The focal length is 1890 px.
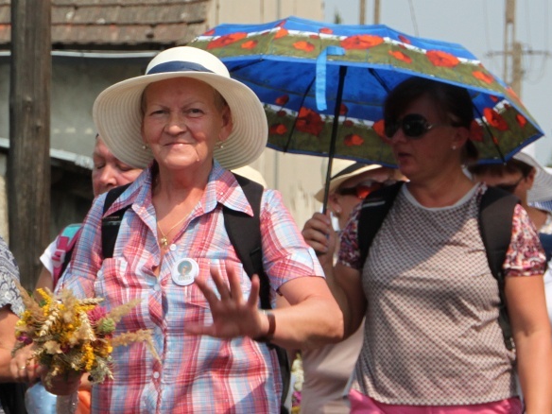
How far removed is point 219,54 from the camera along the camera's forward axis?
24.0 feet

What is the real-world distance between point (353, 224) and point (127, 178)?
81.2 inches

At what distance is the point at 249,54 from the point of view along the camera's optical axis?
719cm

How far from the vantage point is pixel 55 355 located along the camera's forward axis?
578 cm

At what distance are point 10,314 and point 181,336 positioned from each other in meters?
1.22

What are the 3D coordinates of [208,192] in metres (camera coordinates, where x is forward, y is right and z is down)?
(6.37, -0.23, -0.05)

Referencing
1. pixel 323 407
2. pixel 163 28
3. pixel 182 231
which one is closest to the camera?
pixel 182 231

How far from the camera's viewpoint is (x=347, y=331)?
749cm

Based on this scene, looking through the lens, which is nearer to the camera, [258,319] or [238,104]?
[258,319]

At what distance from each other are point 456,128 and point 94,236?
5.82 ft

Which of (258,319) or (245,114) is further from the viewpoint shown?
(245,114)

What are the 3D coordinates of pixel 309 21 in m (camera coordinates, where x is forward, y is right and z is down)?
(7.53, 0.13, -0.74)

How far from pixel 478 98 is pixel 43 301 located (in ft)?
9.82

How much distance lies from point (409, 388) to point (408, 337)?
188mm

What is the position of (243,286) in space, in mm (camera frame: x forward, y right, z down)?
(6053, -104, 256)

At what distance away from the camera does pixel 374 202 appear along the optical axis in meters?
7.55

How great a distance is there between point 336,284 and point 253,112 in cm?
109

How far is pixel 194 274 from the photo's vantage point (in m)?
6.04

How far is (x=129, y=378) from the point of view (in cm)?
610

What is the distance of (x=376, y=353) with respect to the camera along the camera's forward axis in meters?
7.27

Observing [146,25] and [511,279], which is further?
[146,25]

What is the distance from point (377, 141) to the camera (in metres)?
9.11

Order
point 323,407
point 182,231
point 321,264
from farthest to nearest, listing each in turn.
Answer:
point 323,407 > point 321,264 > point 182,231
